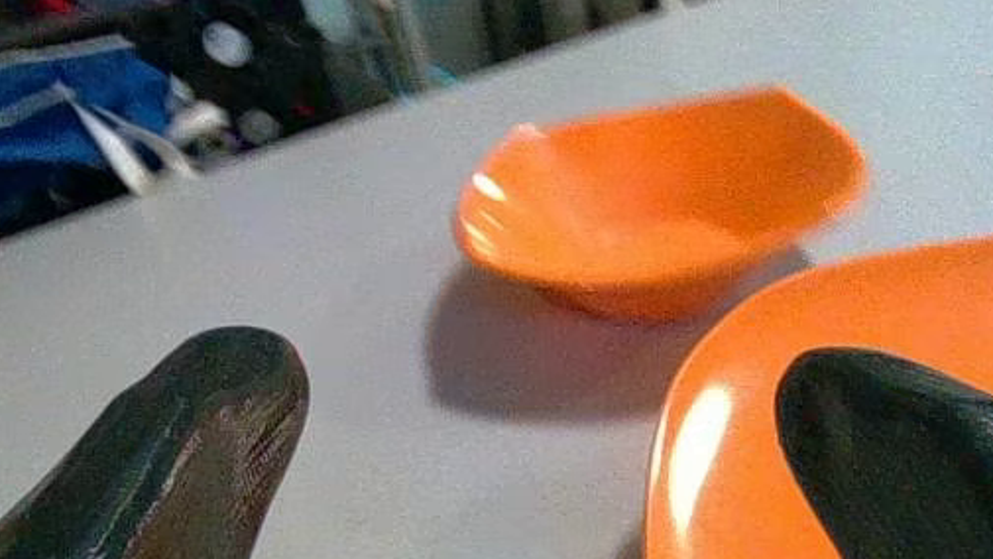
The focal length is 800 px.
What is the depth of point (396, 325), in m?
0.39
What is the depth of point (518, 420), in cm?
30.8
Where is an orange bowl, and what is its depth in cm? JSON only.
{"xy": [671, 207], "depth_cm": 40.6}
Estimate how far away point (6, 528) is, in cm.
6.2
